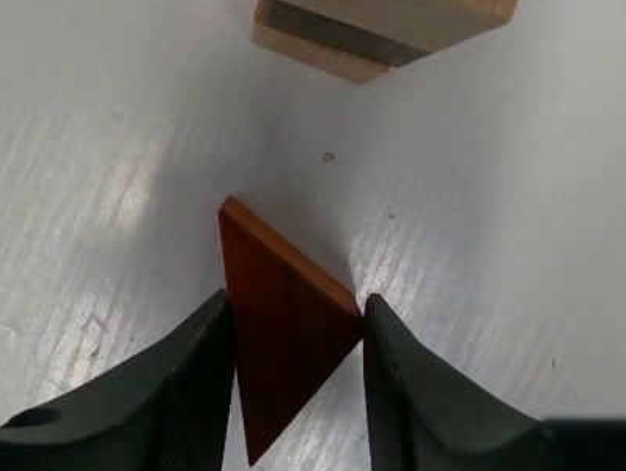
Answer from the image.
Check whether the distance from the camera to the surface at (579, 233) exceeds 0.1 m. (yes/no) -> yes
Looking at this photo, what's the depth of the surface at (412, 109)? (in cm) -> 15.8 cm
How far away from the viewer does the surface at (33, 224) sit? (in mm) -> 153 mm
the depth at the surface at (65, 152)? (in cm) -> 15.1 cm
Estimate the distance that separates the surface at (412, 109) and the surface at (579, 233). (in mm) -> 59 mm
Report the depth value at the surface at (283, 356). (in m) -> 0.136 m
